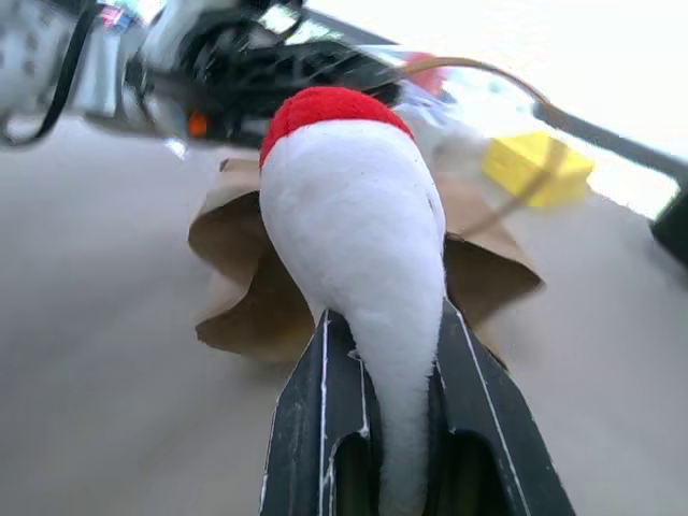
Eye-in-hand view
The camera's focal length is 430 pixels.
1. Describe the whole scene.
A dark two-fingered gripper holds a soft white plush item with a red end, above a pale surface. Behind it is an open brown paper bag, with a blurry robot arm at the upper left. A yellow block-like object sits at the upper right, near a bright background.
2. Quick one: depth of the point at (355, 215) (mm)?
71
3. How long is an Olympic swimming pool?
50 metres
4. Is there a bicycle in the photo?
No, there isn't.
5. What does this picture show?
A dark gripper holding a white and red plush item in front of an open brown paper bag on a pale surface.
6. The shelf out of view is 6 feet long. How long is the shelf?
6 feet
